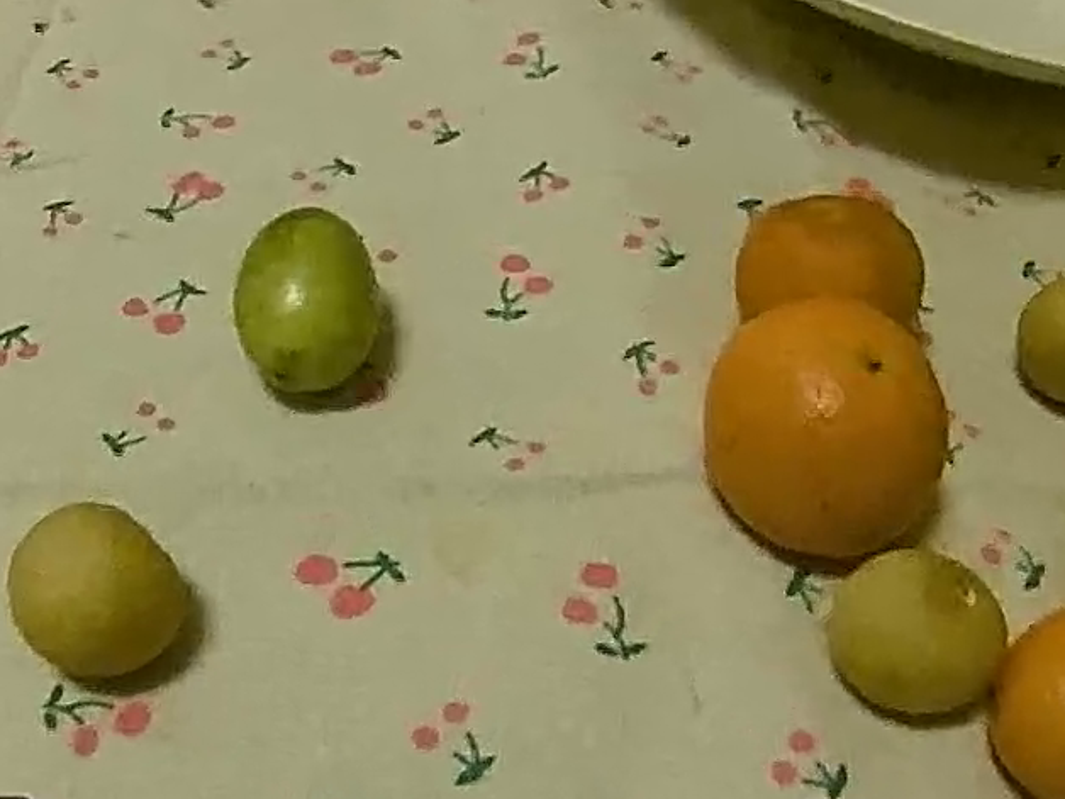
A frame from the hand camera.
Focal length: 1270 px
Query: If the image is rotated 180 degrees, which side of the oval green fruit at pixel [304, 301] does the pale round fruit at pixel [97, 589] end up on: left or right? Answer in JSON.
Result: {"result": "right"}
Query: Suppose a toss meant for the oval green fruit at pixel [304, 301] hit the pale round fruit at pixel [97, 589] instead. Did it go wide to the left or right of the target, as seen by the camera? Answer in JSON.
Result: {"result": "left"}
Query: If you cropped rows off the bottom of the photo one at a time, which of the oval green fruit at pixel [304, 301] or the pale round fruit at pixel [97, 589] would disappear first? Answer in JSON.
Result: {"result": "the pale round fruit"}
